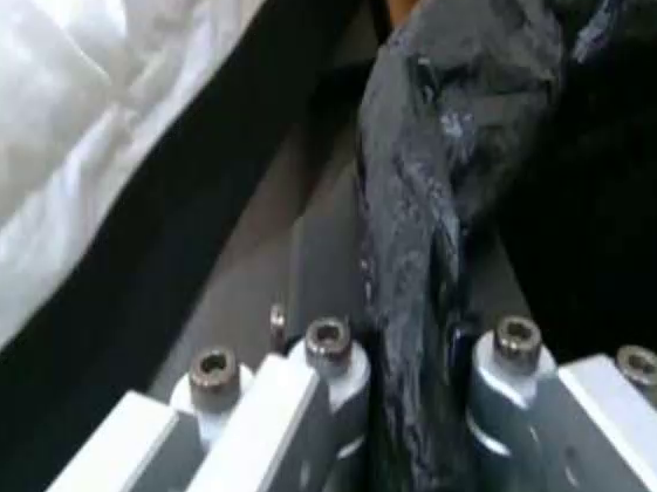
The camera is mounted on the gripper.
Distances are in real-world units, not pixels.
Between the point at (x=264, y=482) and the point at (x=307, y=1), the distance is 612mm.
The estimated depth of the point at (x=644, y=162) from the camera is 164mm.
Taking depth into account, the point at (x=399, y=264) and the point at (x=131, y=238) are 327mm apart.
Of the two, the point at (x=264, y=482) and the point at (x=131, y=238), the farther is the point at (x=131, y=238).
